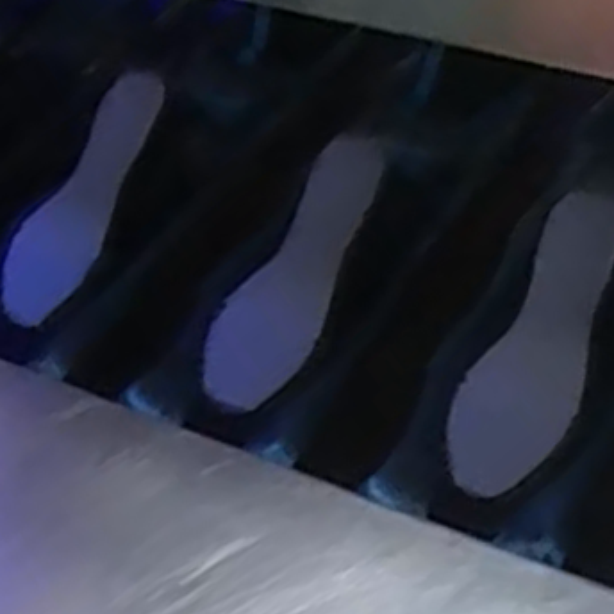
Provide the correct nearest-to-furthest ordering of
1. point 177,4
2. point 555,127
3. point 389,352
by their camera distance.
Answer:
point 389,352 < point 555,127 < point 177,4

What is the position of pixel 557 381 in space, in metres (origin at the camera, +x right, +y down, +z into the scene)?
(0.168, 0.050, 0.768)

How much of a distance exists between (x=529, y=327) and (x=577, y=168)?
0.265 meters

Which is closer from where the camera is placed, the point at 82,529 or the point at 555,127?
the point at 82,529

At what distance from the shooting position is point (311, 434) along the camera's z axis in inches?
31.78

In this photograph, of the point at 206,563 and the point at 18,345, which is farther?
the point at 18,345

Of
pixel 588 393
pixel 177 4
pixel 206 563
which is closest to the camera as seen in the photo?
pixel 206 563

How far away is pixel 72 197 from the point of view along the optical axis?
94.6 cm

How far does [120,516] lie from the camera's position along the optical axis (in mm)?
716

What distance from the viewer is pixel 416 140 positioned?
40.60 inches

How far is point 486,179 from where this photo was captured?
1020mm

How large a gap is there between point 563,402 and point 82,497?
1.047ft

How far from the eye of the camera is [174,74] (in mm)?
1113

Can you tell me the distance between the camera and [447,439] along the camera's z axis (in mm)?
781

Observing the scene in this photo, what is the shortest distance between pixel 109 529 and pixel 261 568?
104 mm

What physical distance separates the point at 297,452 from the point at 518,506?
157mm

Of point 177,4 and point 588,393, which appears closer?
point 588,393

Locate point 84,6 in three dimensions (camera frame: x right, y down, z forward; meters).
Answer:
(-0.224, -0.303, 1.187)

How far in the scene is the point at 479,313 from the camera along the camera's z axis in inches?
33.47

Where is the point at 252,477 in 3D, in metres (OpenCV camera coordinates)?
(-0.035, 0.109, 0.732)

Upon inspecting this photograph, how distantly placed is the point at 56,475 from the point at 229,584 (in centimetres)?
14.9

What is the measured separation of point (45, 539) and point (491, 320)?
0.343 metres

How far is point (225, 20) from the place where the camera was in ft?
3.694
